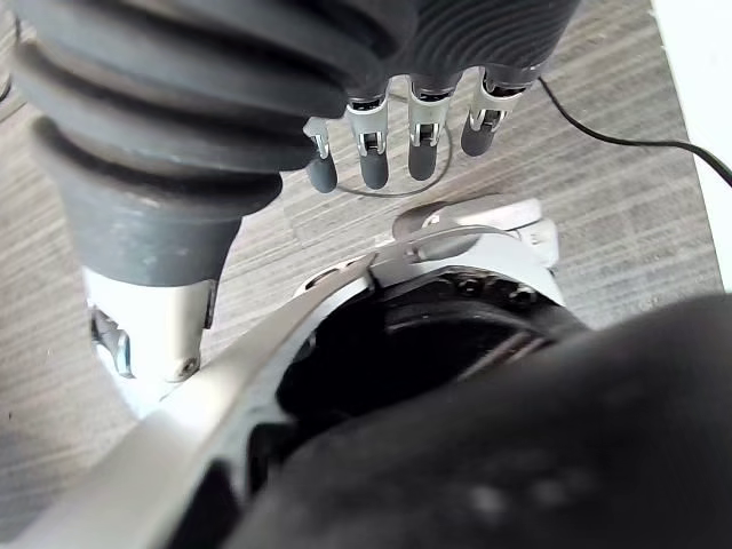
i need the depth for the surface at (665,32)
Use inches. About 20.0 in
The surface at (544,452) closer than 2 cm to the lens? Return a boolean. False
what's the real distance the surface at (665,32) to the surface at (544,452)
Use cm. About 76.6 cm
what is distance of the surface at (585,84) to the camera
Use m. About 0.550 m
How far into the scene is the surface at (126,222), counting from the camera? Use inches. About 2.4 in
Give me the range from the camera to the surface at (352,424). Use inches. About 1.7 in
